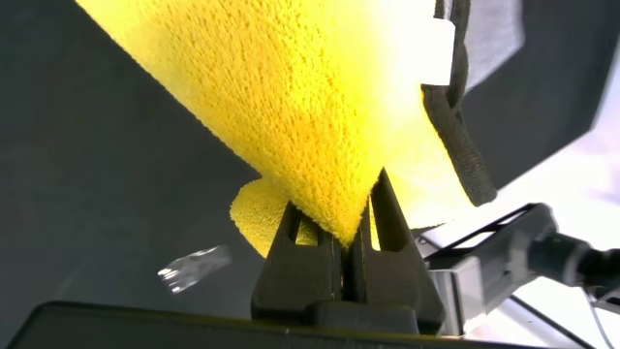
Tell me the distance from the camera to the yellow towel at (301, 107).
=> 9 cm
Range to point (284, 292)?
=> 8 cm
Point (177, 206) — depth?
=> 26 cm
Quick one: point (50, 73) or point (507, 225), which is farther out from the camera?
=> point (507, 225)
